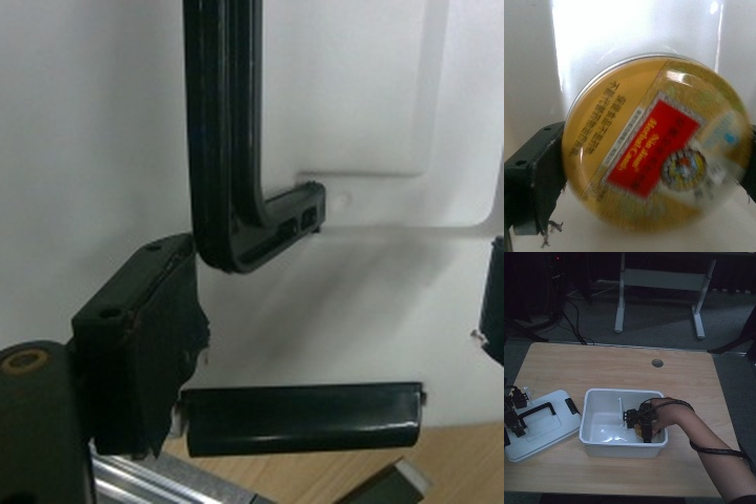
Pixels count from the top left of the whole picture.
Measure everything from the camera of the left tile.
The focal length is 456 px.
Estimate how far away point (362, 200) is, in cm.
12.2
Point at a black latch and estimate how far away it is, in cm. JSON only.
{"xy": [301, 419], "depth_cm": 13.4}
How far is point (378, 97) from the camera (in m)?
0.114
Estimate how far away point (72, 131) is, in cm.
10.9
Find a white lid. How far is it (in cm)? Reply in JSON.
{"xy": [45, 148], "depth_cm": 10.9}
